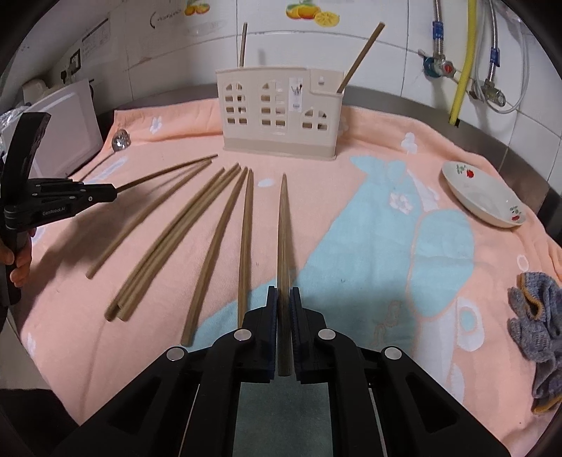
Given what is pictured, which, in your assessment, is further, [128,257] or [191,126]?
[191,126]

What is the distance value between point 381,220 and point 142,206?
0.937ft

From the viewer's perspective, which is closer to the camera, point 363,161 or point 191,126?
point 363,161

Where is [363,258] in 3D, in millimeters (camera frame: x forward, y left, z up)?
(178, -72, -16)

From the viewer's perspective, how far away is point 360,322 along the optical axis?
13.6cm

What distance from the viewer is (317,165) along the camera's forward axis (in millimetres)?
301

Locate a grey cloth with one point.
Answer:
[537,327]

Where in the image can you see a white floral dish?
(485, 199)

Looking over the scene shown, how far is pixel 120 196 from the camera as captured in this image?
25.3cm

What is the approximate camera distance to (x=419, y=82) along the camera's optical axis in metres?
0.269

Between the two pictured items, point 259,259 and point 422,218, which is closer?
point 259,259

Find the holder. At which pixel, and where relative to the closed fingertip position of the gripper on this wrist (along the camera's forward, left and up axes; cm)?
[278, 113], offset (14.6, 0.5, 21.9)

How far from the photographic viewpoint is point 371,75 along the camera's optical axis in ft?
0.966

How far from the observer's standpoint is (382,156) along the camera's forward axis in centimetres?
34.0

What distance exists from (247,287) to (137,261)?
113 mm

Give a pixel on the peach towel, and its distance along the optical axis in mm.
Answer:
(351,169), 298 mm

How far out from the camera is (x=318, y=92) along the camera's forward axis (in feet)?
0.790

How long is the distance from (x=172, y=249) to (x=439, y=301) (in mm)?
242

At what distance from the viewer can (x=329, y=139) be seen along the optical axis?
292 mm

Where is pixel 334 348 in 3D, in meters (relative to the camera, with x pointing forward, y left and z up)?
(0.064, -0.018, -0.036)

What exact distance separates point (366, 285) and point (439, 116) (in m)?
0.388
